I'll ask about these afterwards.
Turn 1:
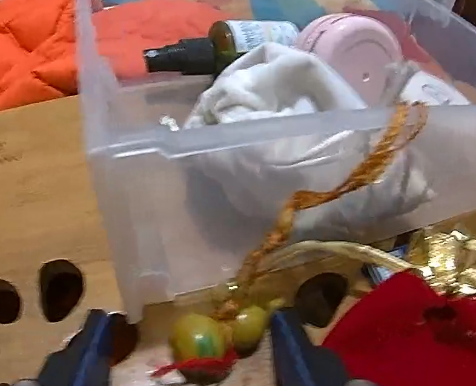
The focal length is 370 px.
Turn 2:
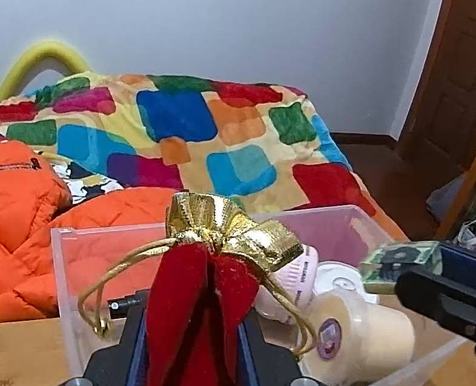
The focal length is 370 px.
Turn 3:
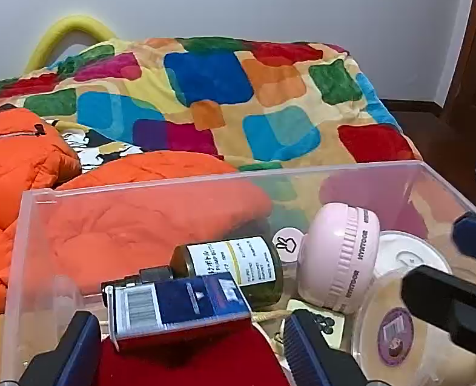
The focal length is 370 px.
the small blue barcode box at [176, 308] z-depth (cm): 11.7
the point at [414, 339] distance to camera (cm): 14.1
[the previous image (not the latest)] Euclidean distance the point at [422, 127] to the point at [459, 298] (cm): 240.0
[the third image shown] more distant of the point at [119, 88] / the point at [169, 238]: point at [119, 88]
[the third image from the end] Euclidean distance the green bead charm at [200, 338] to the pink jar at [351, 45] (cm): 14.8
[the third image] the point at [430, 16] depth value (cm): 180.7
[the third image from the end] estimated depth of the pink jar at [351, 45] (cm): 16.7
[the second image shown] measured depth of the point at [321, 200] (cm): 66.5
